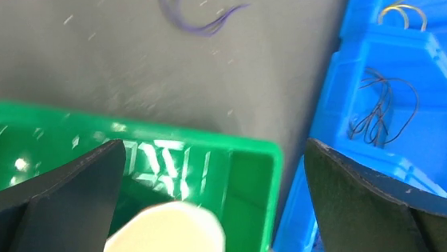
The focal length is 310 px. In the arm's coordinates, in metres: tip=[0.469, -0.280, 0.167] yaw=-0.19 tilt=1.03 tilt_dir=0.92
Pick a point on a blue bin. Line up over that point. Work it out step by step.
Blue bin: pixel (398, 75)
Spot straight below the gripper: (145, 136)
Gap right in the image ≈ 0.380 m
Gap up in the image ≈ 0.064 m
Image right, in the arm's axes = (cos(yaw), sin(yaw)) = (cos(-0.19), sin(-0.19)) = (0.982, -0.189)
Image up, in the arm's axes = (-sin(yaw), cos(yaw)) = (0.189, 0.982)
Move = gap right × image right + gap up × image up = 0.380 × (0.982, -0.189) + 0.064 × (0.189, 0.982) = (0.385, -0.009) m
New position = tip + move = (0.469, -0.280) + (0.385, -0.009) = (0.854, -0.289) m
Length of the move = √(0.385² + (-0.009)²) = 0.385 m
Lined up to begin with (within 0.02 m)? 0.385 ≥ 0.02, so no
